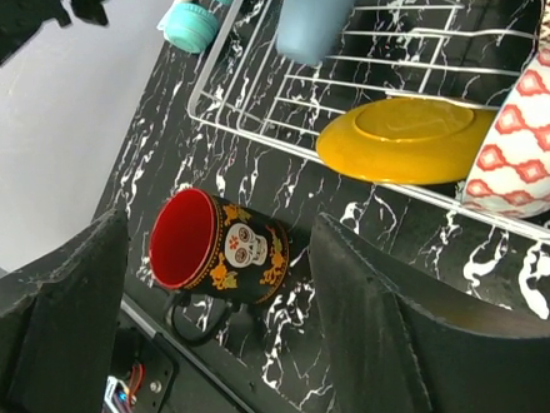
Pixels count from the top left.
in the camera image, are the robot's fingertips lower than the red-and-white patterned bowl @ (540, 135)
Yes.

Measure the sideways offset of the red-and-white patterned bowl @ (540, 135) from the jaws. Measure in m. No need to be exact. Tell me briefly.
For the red-and-white patterned bowl @ (540, 135): 0.18 m right.

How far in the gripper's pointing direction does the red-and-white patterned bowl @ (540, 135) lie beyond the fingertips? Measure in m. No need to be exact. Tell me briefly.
Approx. 0.10 m.

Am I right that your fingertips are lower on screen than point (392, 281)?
No.

